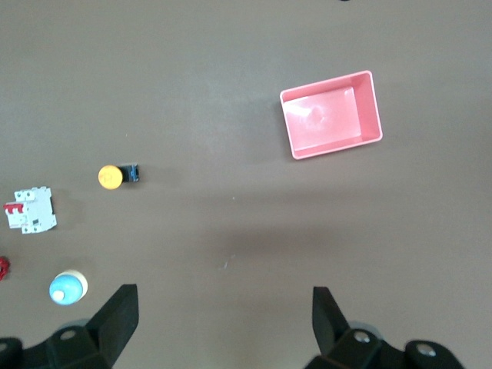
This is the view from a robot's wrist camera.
Q1. What's the actual width across the yellow button?
[A] 22 millimeters
[B] 13 millimeters
[C] 39 millimeters
A1. [C] 39 millimeters

Q2. Find the distance between the pink bin and the camera.
[A] 527 millimeters
[B] 1148 millimeters
[C] 242 millimeters
A2. [A] 527 millimeters

